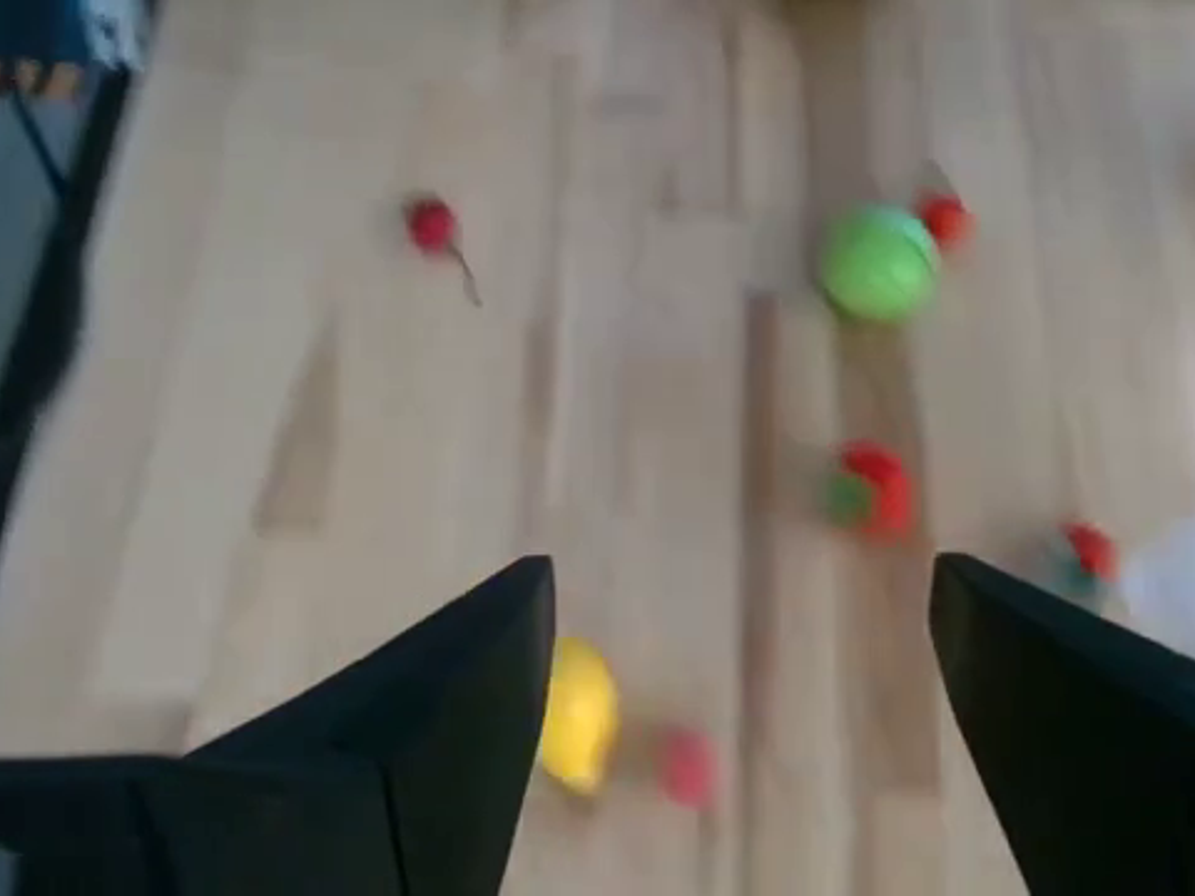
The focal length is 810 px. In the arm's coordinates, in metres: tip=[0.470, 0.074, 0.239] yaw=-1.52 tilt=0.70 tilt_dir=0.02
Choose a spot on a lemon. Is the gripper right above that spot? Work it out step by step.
Lemon: at (576, 713)
Where the gripper would land: (684, 692)
Error right in the picture ≈ -0.042 m
Error up in the picture ≈ -0.010 m
Picture right, in the arm's axes = (cos(yaw), sin(yaw)) = (cos(-1.52), sin(-1.52)) = (0.051, -0.999)
Picture up, in the arm's axes = (-sin(yaw), cos(yaw)) = (0.999, 0.051)
Move = error right * picture right + error up * picture up = -0.042 * (0.051, -0.999) + (-0.010) * (0.999, 0.051) = (-0.012, 0.041) m
New position = tip + move = (0.470, 0.074) + (-0.012, 0.041) = (0.458, 0.115) m
Length of the move = sqrt((-0.012)^2 + 0.041^2) = 0.043 m
Lined up (within 0.02 m)? 0.043 >= 0.02, so no
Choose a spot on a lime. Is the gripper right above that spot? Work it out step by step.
Lime: at (880, 262)
Where the gripper would land: (684, 692)
Error right in the picture ≈ 0.086 m
Error up in the picture ≈ 0.184 m
Picture right, in the arm's axes = (cos(yaw), sin(yaw)) = (cos(-1.52), sin(-1.52)) = (0.051, -0.999)
Picture up, in the arm's axes = (-sin(yaw), cos(yaw)) = (0.999, 0.051)
Move = error right * picture right + error up * picture up = 0.086 * (0.051, -0.999) + 0.184 * (0.999, 0.051) = (0.188, -0.077) m
New position = tip + move = (0.470, 0.074) + (0.188, -0.077) = (0.658, -0.003) m
Length of the move = sqrt(0.188^2 + (-0.077)^2) = 0.203 m
Lined up (within 0.02 m)? 0.203 >= 0.02, so no
